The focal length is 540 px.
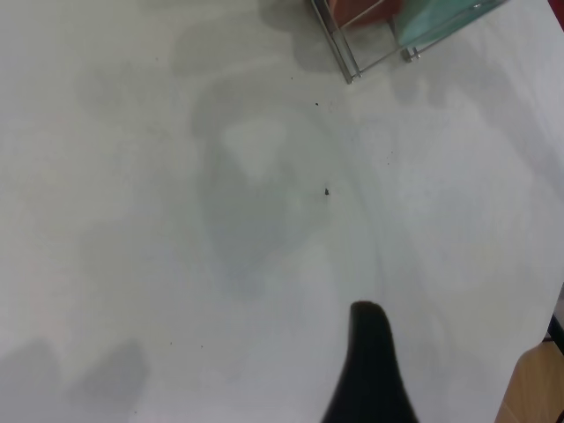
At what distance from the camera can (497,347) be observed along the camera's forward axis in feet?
1.52

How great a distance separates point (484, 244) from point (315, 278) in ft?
0.68

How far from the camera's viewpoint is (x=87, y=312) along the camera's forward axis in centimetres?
25.5

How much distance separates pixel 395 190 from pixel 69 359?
0.26m

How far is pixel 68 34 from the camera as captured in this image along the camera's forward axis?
277 millimetres

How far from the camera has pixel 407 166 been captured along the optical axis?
43.4 centimetres

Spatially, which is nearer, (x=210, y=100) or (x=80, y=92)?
(x=80, y=92)

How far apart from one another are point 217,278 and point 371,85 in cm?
21.3

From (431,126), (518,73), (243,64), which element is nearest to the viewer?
(243,64)

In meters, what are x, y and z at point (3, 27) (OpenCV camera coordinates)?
(-0.135, -0.090, 0.258)

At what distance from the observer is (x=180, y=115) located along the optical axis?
0.31 metres

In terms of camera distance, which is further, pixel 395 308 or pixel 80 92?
pixel 395 308

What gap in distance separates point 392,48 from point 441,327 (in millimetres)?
231

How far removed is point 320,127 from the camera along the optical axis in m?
0.38

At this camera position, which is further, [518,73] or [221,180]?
[518,73]

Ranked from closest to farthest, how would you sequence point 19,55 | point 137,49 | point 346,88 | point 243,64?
1. point 19,55
2. point 137,49
3. point 243,64
4. point 346,88

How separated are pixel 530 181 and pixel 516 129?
5.6 cm

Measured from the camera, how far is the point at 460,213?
0.47 metres

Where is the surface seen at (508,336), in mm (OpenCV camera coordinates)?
(193, 104, 477)

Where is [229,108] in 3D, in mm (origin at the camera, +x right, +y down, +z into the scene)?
(-36, -67, 332)

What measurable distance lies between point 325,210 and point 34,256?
18.6 centimetres

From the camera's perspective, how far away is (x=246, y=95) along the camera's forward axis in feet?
1.13

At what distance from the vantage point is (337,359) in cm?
34.6
